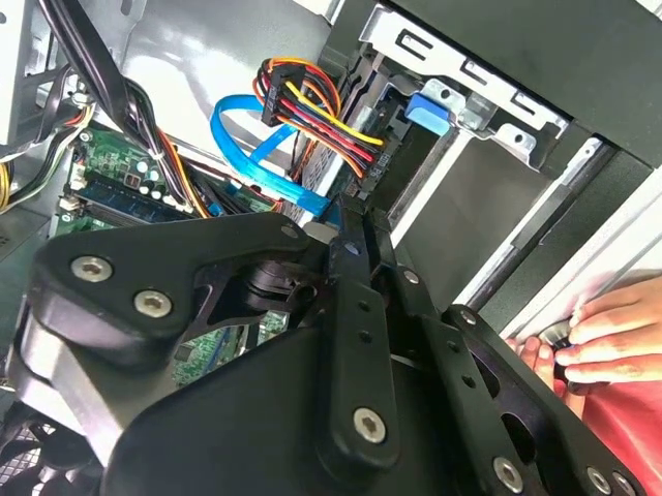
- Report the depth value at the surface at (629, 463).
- 52.8 cm
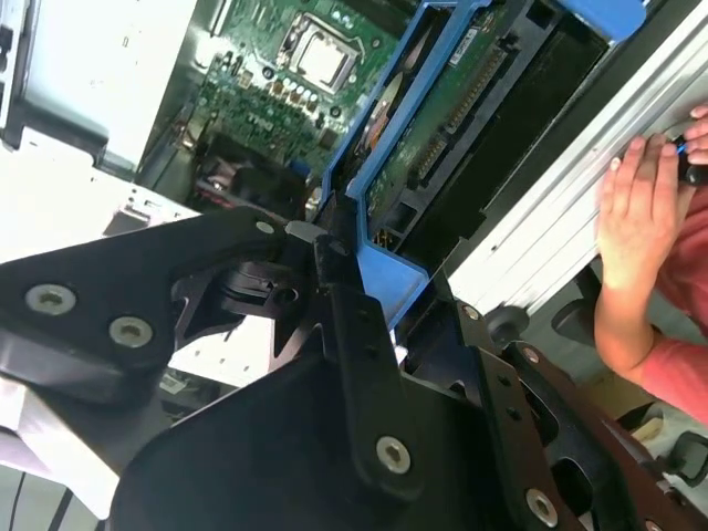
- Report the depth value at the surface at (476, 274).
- 62.4 cm
